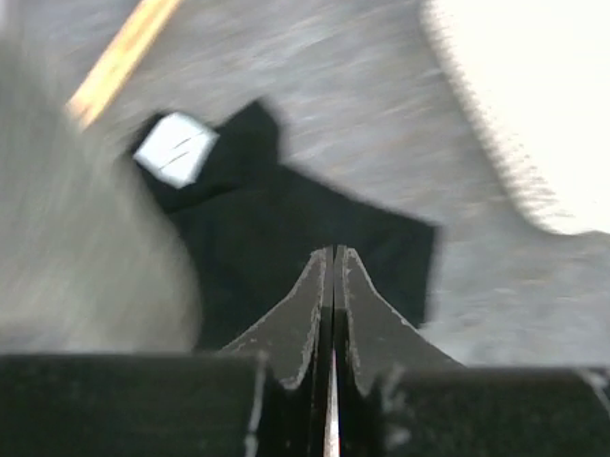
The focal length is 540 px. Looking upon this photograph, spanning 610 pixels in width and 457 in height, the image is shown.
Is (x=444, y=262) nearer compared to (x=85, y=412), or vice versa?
(x=85, y=412)

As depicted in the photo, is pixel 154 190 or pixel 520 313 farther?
pixel 520 313

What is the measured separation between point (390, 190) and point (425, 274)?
0.277ft

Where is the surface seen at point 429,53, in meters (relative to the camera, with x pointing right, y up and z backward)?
(0.134, 0.188, -0.556)

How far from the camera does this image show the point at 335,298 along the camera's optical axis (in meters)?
0.106

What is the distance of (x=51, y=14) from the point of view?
473 mm

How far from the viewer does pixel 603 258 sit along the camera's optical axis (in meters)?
0.523

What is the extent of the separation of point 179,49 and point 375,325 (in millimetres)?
456

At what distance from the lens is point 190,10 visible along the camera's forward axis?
50.6 cm

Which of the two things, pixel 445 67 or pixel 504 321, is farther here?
pixel 445 67

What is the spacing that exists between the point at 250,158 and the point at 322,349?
36.4cm

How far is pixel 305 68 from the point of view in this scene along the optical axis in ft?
1.687

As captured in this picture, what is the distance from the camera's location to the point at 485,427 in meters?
0.031

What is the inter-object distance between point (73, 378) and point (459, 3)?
51.6 cm

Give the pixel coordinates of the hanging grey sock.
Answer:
(19, 206)

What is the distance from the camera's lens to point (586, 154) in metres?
0.555

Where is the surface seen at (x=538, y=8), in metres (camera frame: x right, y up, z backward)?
(0.283, 0.266, -0.612)

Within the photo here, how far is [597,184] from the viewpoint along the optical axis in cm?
54.7
